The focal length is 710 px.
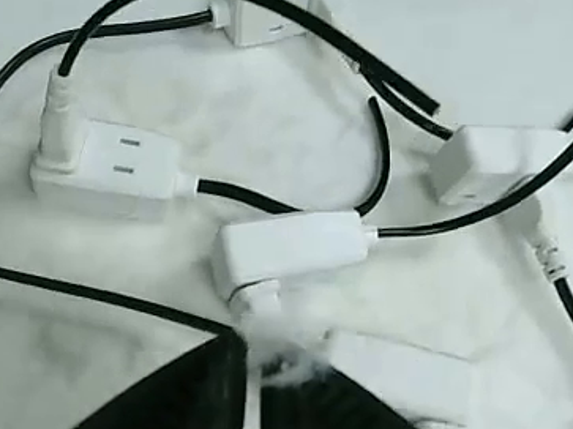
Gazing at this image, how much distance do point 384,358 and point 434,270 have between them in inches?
2.14

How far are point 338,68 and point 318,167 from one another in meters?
0.056

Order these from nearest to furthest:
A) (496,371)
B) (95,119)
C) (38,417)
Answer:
1. (38,417)
2. (496,371)
3. (95,119)

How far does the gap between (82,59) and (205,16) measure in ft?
0.178

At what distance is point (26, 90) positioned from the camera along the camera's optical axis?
0.282 m

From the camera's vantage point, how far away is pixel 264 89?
0.301 meters

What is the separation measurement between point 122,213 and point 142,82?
70mm

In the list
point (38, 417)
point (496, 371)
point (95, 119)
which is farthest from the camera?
point (95, 119)

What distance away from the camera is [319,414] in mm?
113

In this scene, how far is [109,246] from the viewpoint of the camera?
0.249 meters

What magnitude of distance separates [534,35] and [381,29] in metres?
0.077

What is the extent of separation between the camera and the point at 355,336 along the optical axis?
0.225m

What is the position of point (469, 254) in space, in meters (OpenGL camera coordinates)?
(0.070, -0.015, -0.269)

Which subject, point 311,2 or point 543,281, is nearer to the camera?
point 543,281

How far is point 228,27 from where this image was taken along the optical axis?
0.307 metres

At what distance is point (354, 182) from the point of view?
281 millimetres

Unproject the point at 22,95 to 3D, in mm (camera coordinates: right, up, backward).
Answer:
(-102, 46, -280)

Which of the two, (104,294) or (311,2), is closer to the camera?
(104,294)

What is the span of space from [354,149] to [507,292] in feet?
0.271

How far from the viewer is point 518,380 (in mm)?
243

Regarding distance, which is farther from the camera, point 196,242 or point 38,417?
point 196,242

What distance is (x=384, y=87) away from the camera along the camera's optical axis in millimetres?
297

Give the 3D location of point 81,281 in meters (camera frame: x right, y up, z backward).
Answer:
(-0.069, -0.023, -0.240)
